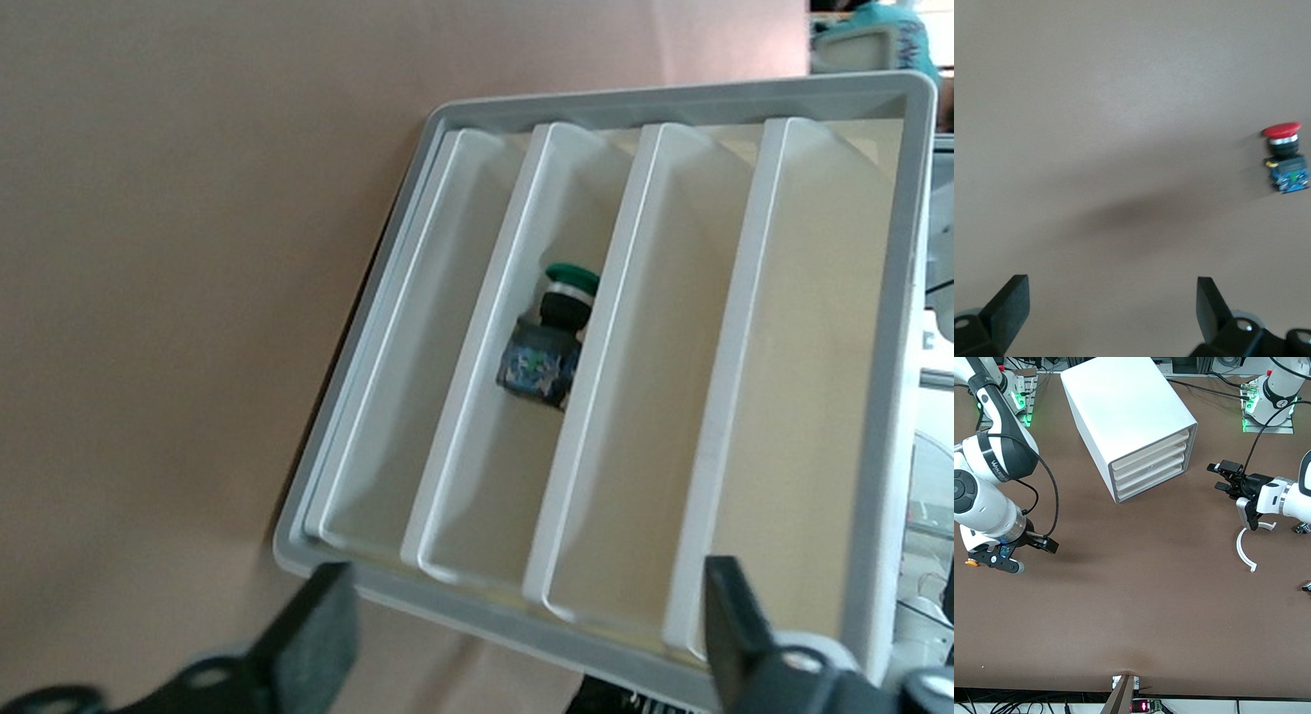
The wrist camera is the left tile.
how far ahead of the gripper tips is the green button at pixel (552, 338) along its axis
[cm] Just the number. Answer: 22.0
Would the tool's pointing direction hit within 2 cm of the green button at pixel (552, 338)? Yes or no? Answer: No
